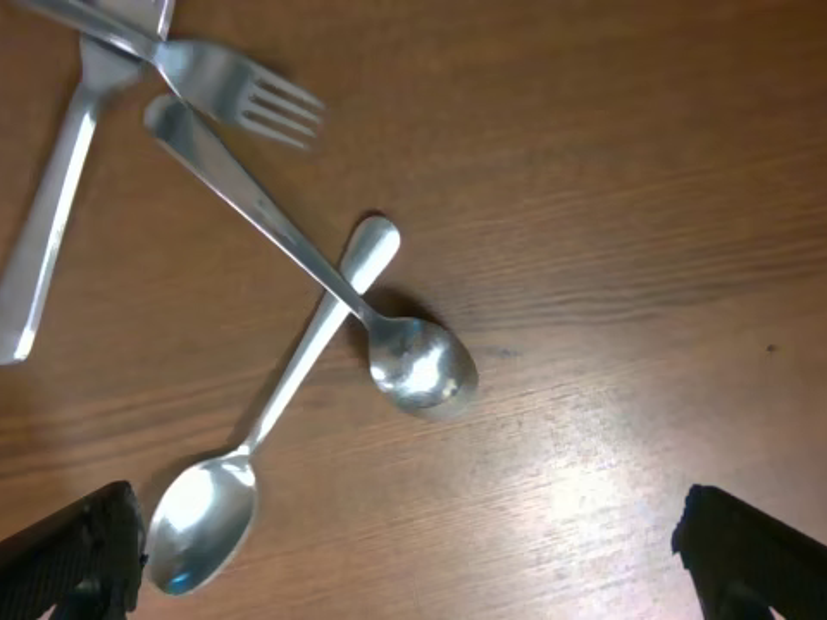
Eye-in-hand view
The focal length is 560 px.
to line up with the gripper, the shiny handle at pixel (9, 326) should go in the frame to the right.
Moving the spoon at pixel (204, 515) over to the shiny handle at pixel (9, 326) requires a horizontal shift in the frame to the left.
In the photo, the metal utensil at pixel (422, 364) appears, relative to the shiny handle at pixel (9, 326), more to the right.
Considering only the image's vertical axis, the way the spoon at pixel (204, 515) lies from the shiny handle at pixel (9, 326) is down.
